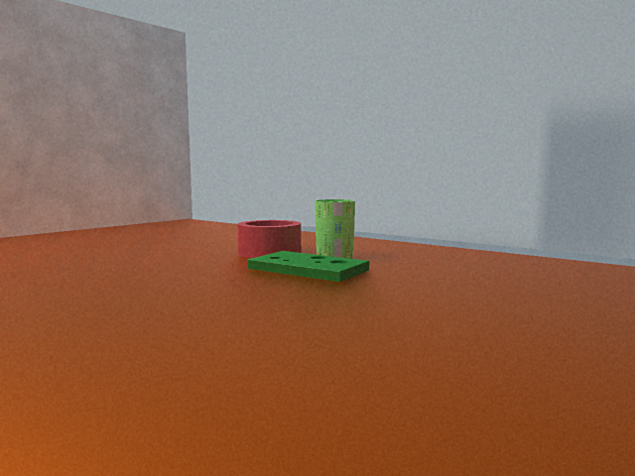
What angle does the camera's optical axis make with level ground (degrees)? about 8°
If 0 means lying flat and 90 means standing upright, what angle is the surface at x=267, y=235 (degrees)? about 90°
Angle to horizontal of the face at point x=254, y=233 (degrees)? about 90°
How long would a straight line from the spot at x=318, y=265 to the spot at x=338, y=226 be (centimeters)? about 10 centimetres
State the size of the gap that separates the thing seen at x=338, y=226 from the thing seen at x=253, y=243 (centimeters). about 3 centimetres
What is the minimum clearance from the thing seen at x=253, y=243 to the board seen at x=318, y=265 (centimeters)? about 1 centimetre
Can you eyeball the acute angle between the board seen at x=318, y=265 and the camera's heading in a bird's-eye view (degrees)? about 57°
